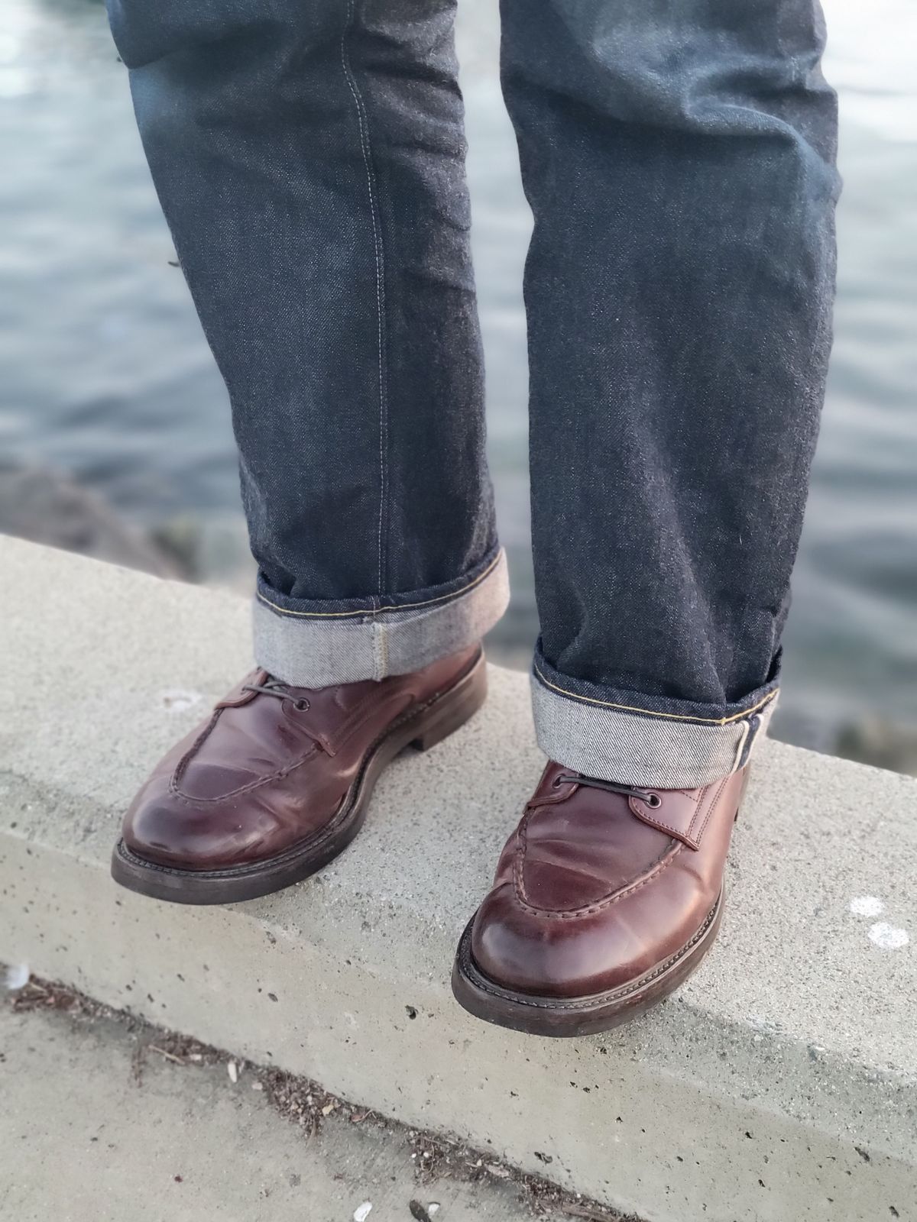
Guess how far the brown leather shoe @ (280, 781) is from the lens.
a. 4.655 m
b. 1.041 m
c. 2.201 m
b.

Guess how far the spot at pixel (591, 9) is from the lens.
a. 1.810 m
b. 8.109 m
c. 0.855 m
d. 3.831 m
c.

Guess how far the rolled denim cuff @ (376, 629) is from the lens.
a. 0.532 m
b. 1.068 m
b.

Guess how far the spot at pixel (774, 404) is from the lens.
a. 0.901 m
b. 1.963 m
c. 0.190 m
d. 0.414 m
a.

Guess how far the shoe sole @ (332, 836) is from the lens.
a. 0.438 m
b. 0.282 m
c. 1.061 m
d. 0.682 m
c.

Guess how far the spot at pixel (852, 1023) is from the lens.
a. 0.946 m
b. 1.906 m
a.

